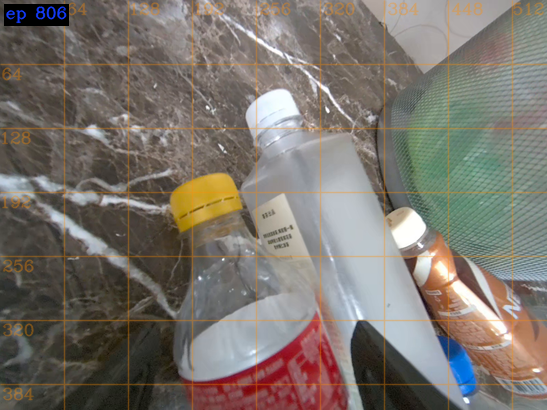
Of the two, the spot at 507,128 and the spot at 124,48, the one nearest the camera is the spot at 124,48.
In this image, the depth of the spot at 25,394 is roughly 0.077 m.
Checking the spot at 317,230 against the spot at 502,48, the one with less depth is the spot at 317,230.
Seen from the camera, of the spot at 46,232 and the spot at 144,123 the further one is the spot at 144,123.
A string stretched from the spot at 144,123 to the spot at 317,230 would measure 0.110 m.
